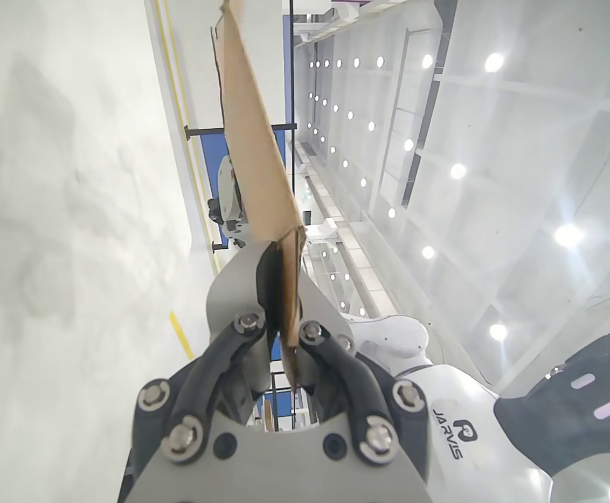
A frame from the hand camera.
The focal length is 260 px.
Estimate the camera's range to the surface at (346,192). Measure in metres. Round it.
7.40 metres.
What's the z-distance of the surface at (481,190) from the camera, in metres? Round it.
4.07 metres.
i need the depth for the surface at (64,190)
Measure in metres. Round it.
0.22 metres.
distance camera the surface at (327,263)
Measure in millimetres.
6917 millimetres.
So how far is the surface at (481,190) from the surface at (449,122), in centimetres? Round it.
132 centimetres.
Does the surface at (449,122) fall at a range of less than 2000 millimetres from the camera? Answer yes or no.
No.
